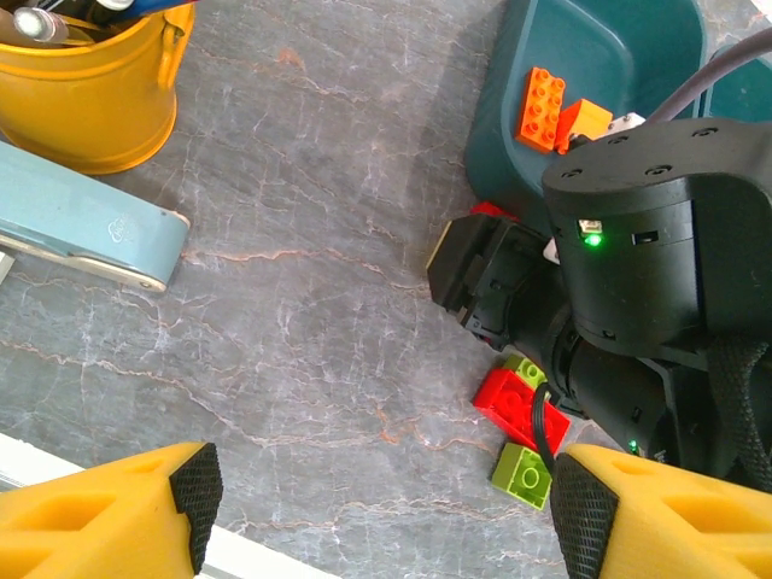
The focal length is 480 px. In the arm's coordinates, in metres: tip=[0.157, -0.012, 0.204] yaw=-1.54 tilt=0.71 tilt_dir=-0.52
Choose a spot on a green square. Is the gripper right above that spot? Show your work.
Green square: pixel (521, 475)
Spot straight below the gripper: (249, 396)
Gap right in the picture ≈ 0.174 m
Gap up in the picture ≈ -0.057 m
Picture right, in the arm's axes = (cos(yaw), sin(yaw)) = (cos(-1.54), sin(-1.54)) = (0.031, -1.000)
Picture up, in the arm's axes = (-sin(yaw), cos(yaw)) = (1.000, 0.031)
Move = gap right × picture right + gap up × picture up = 0.174 × (0.031, -1.000) + (-0.057) × (1.000, 0.031) = (-0.052, -0.176) m
New position = tip + move = (0.157, -0.012) + (-0.052, -0.176) = (0.105, -0.188) m
Length of the move = √((-0.052)² + (-0.176)²) = 0.184 m
Lined up (within 0.02 m)? 0.184 ≥ 0.02, so no
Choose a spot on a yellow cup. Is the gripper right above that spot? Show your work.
Yellow cup: pixel (92, 109)
Spot straight below the gripper: (249, 396)
Gap right in the picture ≈ -0.077 m
Gap up in the picture ≈ 0.127 m
Picture right, in the arm's axes = (cos(yaw), sin(yaw)) = (cos(-1.54), sin(-1.54)) = (0.031, -1.000)
Picture up, in the arm's axes = (-sin(yaw), cos(yaw)) = (1.000, 0.031)
Move = gap right × picture right + gap up × picture up = -0.077 × (0.031, -1.000) + 0.127 × (1.000, 0.031) = (0.125, 0.081) m
New position = tip + move = (0.157, -0.012) + (0.125, 0.081) = (0.282, 0.069) m
Length of the move = √(0.125² + 0.081²) = 0.149 m
Lined up (within 0.02 m)? 0.149 ≥ 0.02, so no
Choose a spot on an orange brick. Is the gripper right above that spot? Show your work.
Orange brick: pixel (543, 99)
Spot straight below the gripper: (249, 396)
Gap right in the picture ≈ 0.220 m
Gap up in the picture ≈ 0.223 m
Picture right, in the arm's axes = (cos(yaw), sin(yaw)) = (cos(-1.54), sin(-1.54)) = (0.031, -1.000)
Picture up, in the arm's axes = (-sin(yaw), cos(yaw)) = (1.000, 0.031)
Move = gap right × picture right + gap up × picture up = 0.220 × (0.031, -1.000) + 0.223 × (1.000, 0.031) = (0.230, -0.213) m
New position = tip + move = (0.157, -0.012) + (0.230, -0.213) = (0.387, -0.225) m
Length of the move = √(0.230² + (-0.213)²) = 0.313 m
Lined up (within 0.02 m)? 0.313 ≥ 0.02, so no
